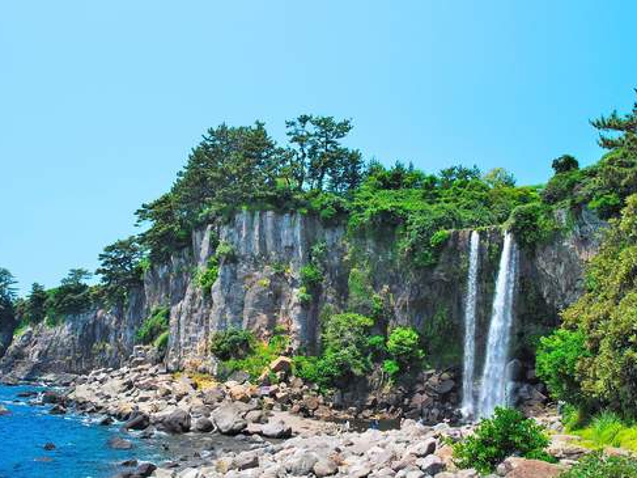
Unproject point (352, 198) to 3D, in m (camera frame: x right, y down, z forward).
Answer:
(2.95, -3.54, 50.48)

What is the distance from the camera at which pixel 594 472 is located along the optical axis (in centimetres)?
1153

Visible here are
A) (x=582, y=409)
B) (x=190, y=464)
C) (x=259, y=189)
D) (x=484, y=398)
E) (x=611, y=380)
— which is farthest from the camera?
(x=259, y=189)

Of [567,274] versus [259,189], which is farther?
[259,189]

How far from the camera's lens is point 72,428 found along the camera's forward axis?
34907 mm

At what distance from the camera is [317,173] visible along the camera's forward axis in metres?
57.4

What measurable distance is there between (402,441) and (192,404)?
71.9 feet

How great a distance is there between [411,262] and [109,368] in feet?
150

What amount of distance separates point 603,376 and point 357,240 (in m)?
33.9

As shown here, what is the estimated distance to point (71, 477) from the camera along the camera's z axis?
22.8m

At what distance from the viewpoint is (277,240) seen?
49.1 metres

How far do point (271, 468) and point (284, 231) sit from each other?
1199 inches

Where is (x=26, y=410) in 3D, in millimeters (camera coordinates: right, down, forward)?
(-22434, 13171, 44156)

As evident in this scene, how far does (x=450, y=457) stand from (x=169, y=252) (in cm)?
5035

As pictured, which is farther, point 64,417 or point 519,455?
point 64,417

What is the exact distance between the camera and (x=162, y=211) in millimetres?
62041

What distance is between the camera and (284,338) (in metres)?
45.6

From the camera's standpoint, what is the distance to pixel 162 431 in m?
32.9

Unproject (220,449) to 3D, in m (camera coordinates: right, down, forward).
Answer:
(-4.63, 9.92, 27.16)

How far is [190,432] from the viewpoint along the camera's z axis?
32723 mm

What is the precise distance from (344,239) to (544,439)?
3383 centimetres

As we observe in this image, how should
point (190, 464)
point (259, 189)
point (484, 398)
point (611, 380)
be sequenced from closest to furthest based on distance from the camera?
point (611, 380) < point (190, 464) < point (484, 398) < point (259, 189)

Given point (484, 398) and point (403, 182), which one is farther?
point (403, 182)
